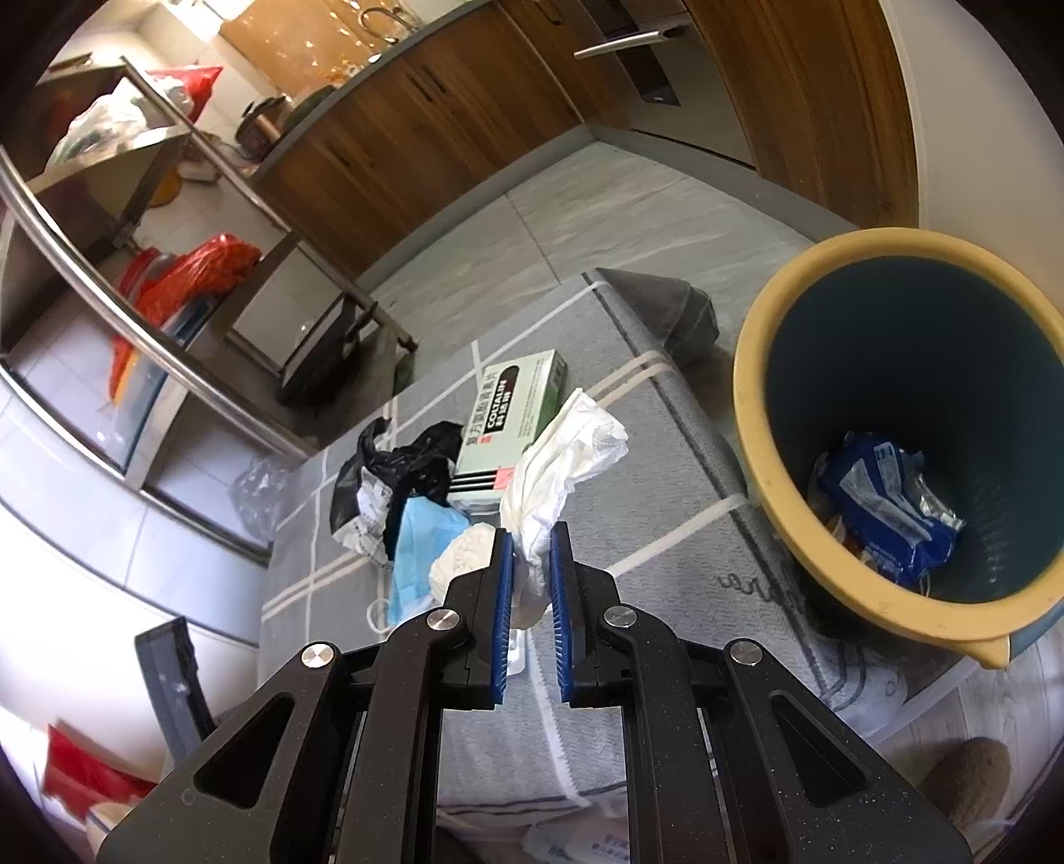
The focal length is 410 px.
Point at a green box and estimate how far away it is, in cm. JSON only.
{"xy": [513, 406], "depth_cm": 30.2}
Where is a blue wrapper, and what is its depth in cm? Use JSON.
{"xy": [882, 499], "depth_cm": 25.4}
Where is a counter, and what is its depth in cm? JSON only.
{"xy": [665, 466], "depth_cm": 22.7}
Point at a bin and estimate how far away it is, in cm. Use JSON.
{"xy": [752, 393], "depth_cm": 18.4}
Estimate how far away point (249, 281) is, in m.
0.532
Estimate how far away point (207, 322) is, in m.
0.421
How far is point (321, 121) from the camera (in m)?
1.036
